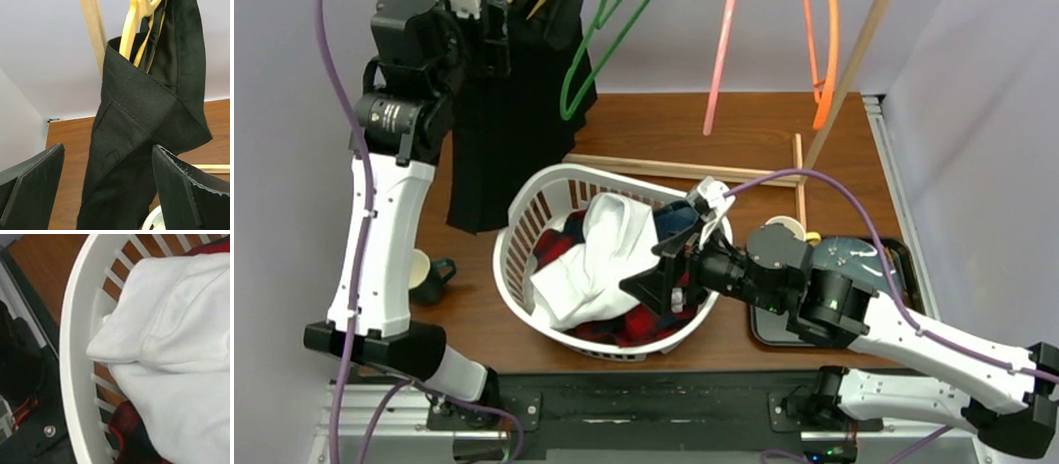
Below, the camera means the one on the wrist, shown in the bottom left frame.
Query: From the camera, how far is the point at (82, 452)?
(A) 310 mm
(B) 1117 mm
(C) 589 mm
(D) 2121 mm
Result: (A)
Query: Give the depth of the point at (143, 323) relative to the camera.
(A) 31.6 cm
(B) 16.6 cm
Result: (A)
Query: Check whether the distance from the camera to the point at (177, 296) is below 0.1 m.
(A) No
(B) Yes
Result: (A)
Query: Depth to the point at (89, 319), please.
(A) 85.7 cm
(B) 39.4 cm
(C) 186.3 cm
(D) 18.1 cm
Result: (B)
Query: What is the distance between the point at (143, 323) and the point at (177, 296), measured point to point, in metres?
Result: 0.031 m
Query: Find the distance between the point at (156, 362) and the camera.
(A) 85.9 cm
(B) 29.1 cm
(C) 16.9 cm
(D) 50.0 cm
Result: (B)
